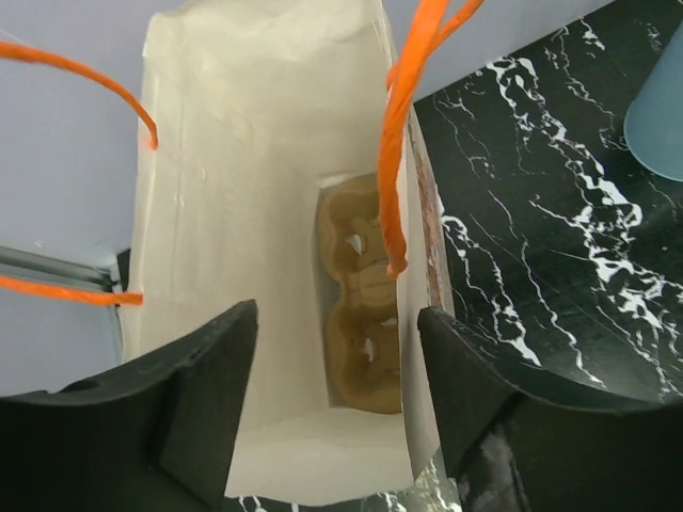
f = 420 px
Prompt: I'd like the distance from the camera to the pulp cup carrier at [362, 309]. Reply in plain English.
Response: The distance between the lens and the pulp cup carrier at [362, 309] is 377 millimeters.

Prompt: From this vantage point, how far off is the paper bag at [247, 213]? Reply in plain English.
Response: From the viewpoint of this photo, the paper bag at [247, 213] is 279 millimeters away.

Prompt: Pixel [101, 163] is how far from the camera? Reply in plain English.
Response: The distance from the camera to pixel [101, 163] comes out to 375 millimeters.

